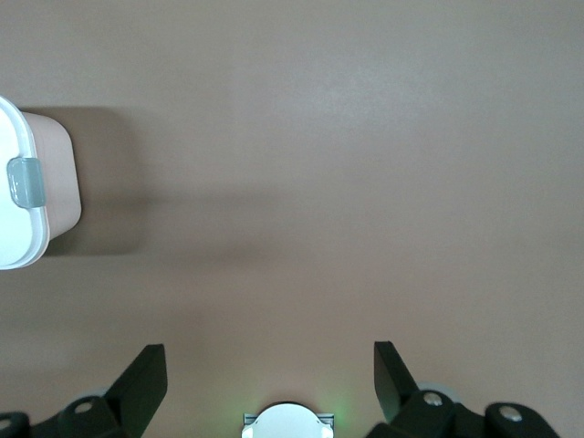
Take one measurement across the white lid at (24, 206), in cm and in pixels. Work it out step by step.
Real span ≈ 20.2 cm
Edges: (24, 119), (24, 265)
Apparent span = 265 - 119 = 146 px
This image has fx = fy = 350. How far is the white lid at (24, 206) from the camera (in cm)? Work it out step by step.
Depth = focal length · real span / apparent span = 350 · 20.2 / 146 = 48.4 cm
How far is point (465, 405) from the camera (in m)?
0.723
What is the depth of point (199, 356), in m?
0.690
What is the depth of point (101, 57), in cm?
56.4
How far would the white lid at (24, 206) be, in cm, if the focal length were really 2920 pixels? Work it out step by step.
Depth = focal length · real span / apparent span = 2920 · 20.2 / 146 = 404.0 cm
